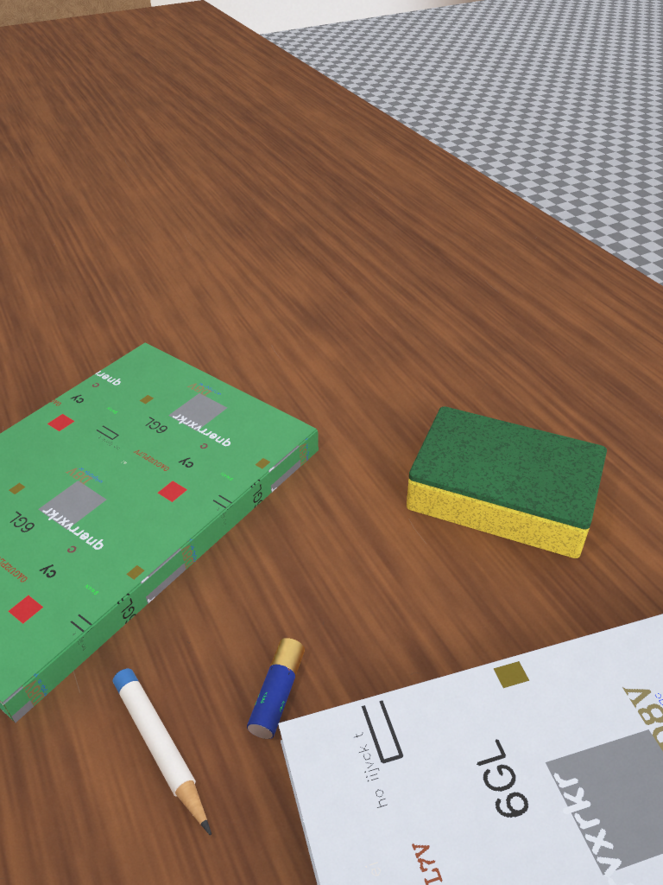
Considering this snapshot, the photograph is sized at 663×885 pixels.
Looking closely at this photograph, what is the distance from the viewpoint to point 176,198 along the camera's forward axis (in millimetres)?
822

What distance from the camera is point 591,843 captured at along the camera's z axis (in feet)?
1.055

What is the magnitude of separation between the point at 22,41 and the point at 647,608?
4.357 ft

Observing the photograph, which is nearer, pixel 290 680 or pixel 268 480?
pixel 290 680

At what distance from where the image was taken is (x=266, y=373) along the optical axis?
592mm

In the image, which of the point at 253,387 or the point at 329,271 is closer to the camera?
the point at 253,387

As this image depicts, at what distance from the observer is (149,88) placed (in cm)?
108.4

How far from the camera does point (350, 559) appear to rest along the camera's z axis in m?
0.457

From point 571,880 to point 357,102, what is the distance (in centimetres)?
97.1

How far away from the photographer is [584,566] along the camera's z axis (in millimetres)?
452

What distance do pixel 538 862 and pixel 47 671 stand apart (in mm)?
249

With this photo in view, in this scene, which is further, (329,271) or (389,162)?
(389,162)

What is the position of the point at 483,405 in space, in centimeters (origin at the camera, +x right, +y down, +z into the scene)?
(11.2, -2.7, 56.1)

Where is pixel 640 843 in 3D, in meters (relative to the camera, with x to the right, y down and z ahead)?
(0.131, 0.170, 0.321)

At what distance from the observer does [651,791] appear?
1.106ft

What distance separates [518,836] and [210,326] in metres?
0.453

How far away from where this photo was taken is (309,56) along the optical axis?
13.422 ft

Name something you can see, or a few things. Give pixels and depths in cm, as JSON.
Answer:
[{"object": "marker", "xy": [160, 744], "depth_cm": 36.2}, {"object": "battery", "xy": [275, 689], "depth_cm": 38.0}]
